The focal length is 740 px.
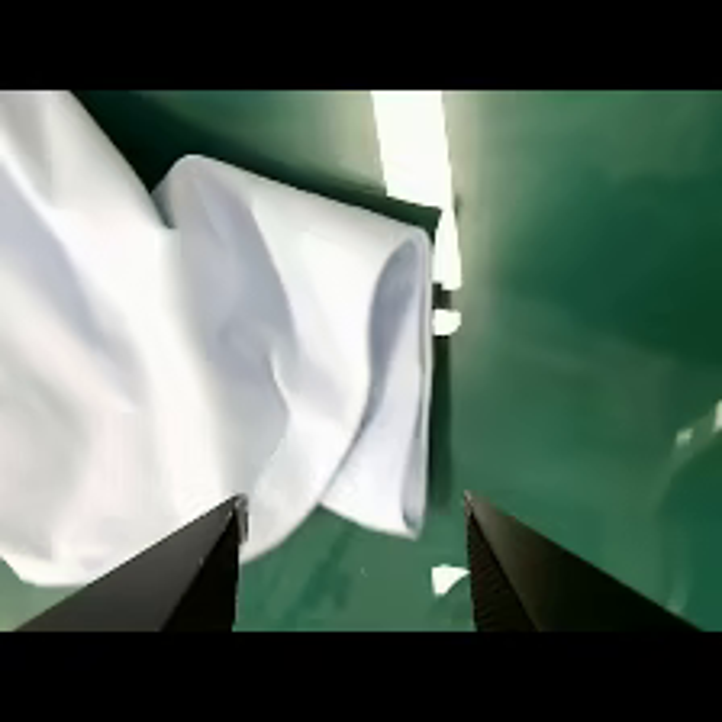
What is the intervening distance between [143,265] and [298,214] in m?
0.048

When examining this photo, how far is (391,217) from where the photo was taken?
18.1 centimetres

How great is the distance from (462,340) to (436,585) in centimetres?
8.4

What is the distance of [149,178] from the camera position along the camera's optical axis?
8.10 inches

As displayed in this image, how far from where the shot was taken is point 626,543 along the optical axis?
0.194 meters

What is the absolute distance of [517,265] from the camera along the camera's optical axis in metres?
0.173

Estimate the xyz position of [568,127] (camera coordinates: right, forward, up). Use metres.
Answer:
(0.053, 0.155, 0.057)

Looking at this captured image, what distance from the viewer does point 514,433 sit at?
19.3 cm

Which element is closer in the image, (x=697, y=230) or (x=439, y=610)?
(x=697, y=230)

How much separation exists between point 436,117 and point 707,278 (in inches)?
2.66

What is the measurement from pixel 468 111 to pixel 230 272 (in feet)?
0.243

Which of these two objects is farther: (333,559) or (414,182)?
(333,559)

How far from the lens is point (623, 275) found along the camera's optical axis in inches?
6.43

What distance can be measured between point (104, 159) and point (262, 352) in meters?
0.066

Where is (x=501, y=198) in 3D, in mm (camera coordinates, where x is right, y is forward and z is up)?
(43, 168, 46)

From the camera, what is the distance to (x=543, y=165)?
0.160 m

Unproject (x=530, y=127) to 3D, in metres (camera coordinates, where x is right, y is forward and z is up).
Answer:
(0.046, 0.158, 0.059)

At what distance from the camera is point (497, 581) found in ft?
0.452

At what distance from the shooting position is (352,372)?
0.197 meters

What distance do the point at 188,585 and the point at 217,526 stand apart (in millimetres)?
22
